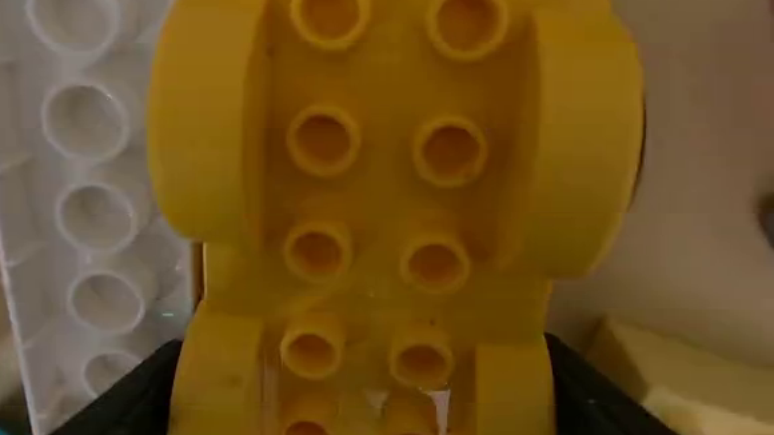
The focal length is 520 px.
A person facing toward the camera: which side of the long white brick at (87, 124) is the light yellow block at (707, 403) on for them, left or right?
left

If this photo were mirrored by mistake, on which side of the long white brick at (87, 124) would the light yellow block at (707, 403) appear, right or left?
left

